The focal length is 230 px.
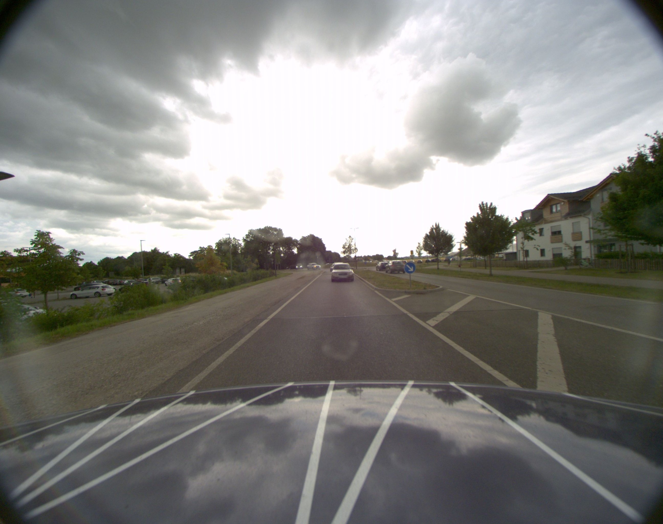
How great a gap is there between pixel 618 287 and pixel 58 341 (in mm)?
24653

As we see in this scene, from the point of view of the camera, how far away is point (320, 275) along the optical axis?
1101 inches

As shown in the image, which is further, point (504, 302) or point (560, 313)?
point (504, 302)

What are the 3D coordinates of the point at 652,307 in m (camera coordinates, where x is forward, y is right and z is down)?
(6.91, 9.48, 1.28)

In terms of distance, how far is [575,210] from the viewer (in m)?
28.0

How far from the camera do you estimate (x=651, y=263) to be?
18.3 m

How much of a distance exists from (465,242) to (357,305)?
18.7 metres

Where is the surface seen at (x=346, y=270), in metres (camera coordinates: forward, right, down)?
(18.20, 1.05, 0.47)

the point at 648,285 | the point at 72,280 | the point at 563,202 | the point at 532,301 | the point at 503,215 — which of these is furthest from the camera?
the point at 563,202

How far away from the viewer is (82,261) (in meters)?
11.4

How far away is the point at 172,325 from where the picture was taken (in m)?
7.67

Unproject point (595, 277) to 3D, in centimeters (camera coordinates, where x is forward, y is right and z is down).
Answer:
(1737, 1958, 96)

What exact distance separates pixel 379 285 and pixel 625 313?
9601 millimetres

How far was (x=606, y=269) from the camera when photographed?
69.9ft

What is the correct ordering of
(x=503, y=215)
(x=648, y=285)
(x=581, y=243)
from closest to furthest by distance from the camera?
(x=648, y=285)
(x=503, y=215)
(x=581, y=243)

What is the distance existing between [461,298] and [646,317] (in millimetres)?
4513

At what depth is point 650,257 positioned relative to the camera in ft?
60.4

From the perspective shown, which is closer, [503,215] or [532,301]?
[532,301]

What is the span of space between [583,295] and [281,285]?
17.6 m

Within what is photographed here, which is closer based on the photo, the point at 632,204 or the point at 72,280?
the point at 632,204

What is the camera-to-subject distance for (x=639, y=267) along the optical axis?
19015mm

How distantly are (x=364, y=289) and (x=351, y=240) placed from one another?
185 ft

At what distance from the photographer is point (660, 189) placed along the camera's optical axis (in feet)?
29.5
